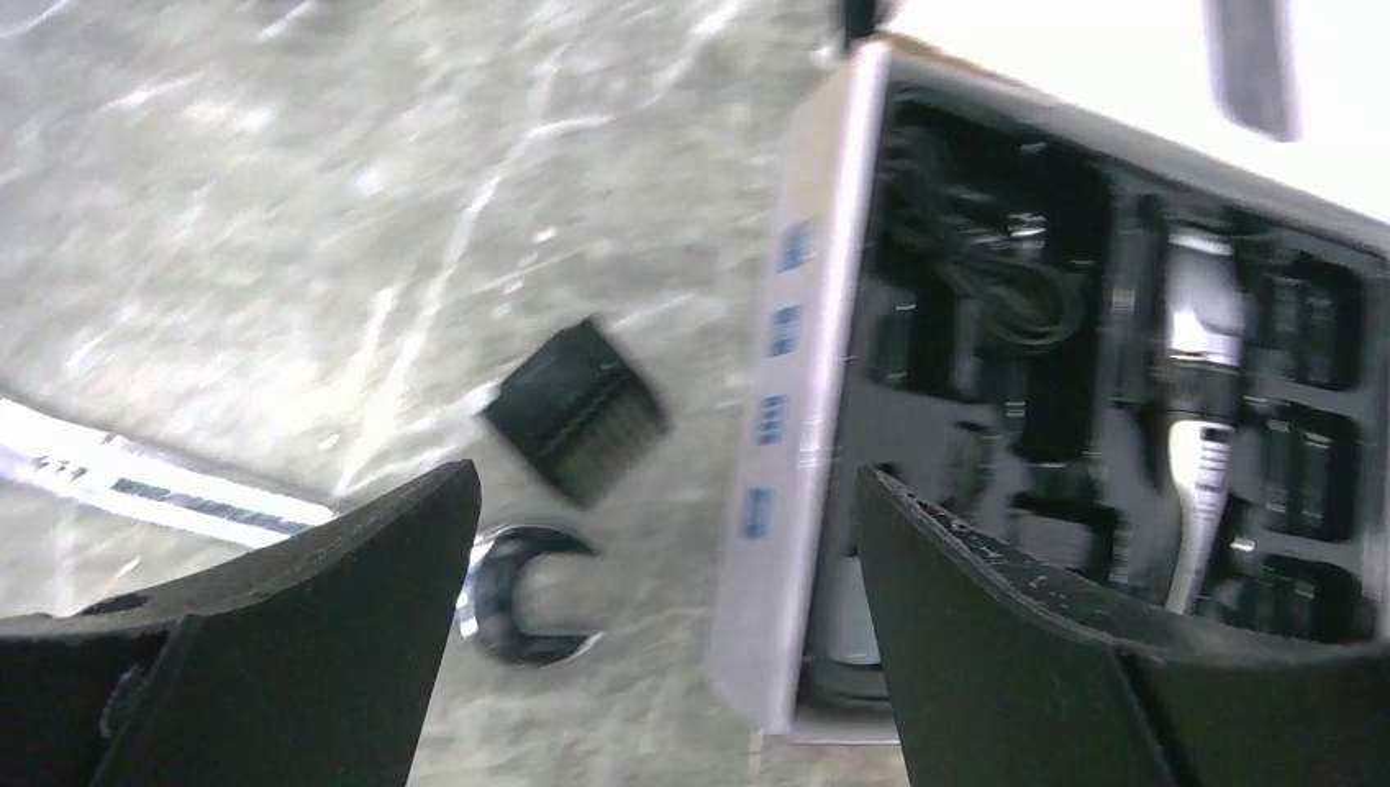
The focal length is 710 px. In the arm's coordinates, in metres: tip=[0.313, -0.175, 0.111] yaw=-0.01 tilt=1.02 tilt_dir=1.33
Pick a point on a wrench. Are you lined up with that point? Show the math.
Wrench: pixel (164, 492)
Going straight down, the gripper lands at: (579, 474)
Error right in the image ~ -0.119 m
Error up in the image ~ -0.005 m
Image right, in the arm's axes = (cos(yaw), sin(yaw)) = (cos(-0.01), sin(-0.01)) = (1.000, -0.010)
Image up, in the arm's axes = (-sin(yaw), cos(yaw)) = (0.010, 1.000)
Move = error right * image right + error up * image up = -0.119 * (1.000, -0.010) + (-0.005) * (0.010, 1.000) = (-0.119, -0.004) m
Goal = tip + move = (0.313, -0.175) + (-0.119, -0.004) = (0.194, -0.179) m
Distance to move = sqrt((-0.119)**2 + (-0.004)**2) = 0.119 m
Lined up (within 0.02 m)? 0.119 >= 0.02, so no
